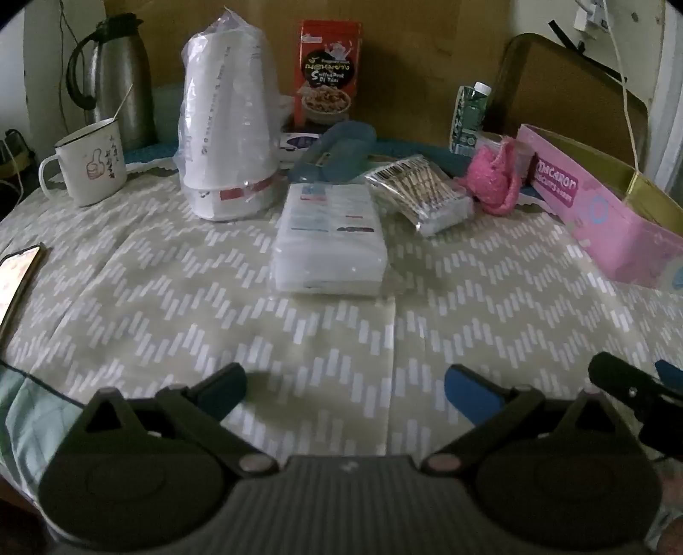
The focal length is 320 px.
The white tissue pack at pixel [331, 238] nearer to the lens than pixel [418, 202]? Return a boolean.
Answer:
True
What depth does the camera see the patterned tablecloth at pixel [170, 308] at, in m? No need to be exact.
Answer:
I'd say 0.17 m.
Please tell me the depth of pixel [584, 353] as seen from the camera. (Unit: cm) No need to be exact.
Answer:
It's about 16 cm away.
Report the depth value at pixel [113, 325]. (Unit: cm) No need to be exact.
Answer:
Roughly 15 cm from the viewpoint.
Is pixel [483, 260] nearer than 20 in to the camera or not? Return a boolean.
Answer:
True
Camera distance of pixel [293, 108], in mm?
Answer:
It's about 393 mm away.
